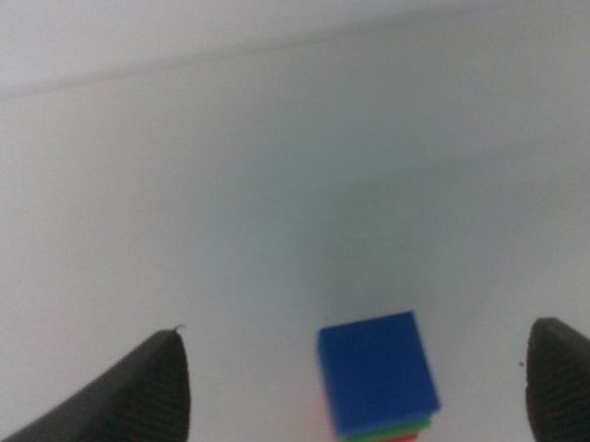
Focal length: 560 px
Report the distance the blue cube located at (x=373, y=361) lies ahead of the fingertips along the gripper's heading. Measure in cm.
approximately 12.3 centimeters
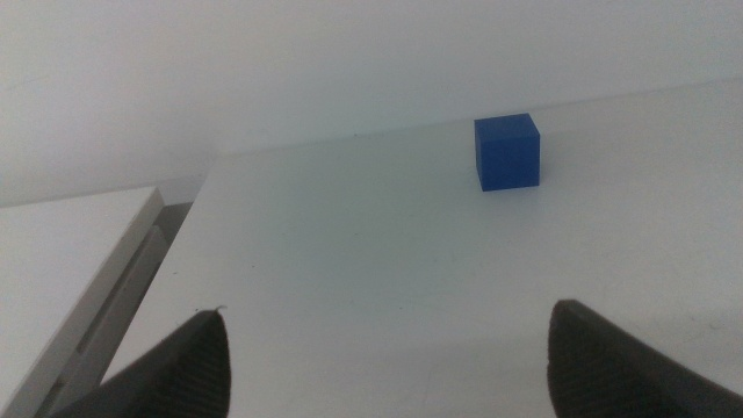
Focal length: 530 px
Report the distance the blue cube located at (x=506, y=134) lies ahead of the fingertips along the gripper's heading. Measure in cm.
approximately 33.9 centimeters
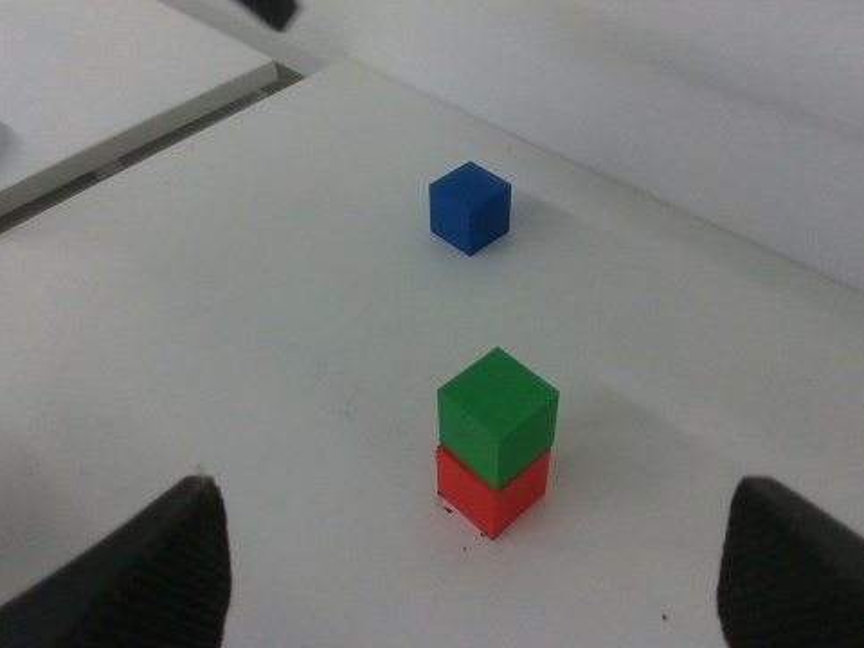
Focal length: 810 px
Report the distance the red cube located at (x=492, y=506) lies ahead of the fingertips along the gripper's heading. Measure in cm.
approximately 31.7 centimeters
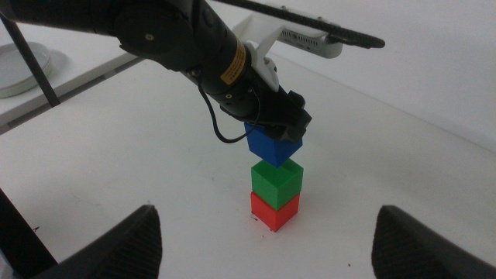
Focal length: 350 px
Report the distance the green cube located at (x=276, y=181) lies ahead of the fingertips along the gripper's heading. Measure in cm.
approximately 29.8 centimeters
